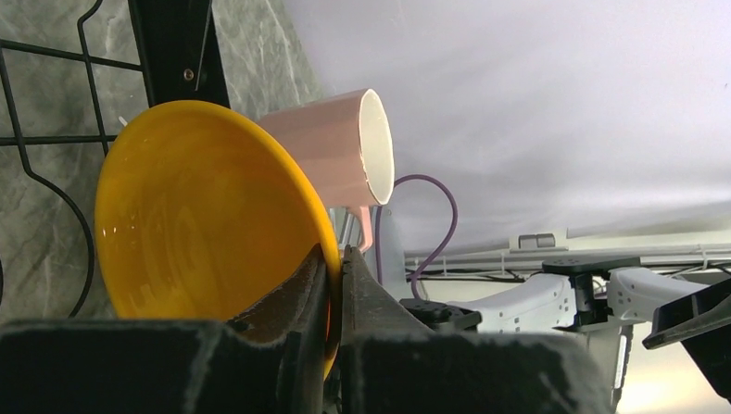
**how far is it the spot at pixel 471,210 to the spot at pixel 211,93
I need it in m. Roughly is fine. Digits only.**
0.58

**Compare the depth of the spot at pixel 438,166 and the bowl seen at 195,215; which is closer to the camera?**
bowl seen at 195,215

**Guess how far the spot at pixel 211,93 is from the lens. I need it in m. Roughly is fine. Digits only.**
0.20

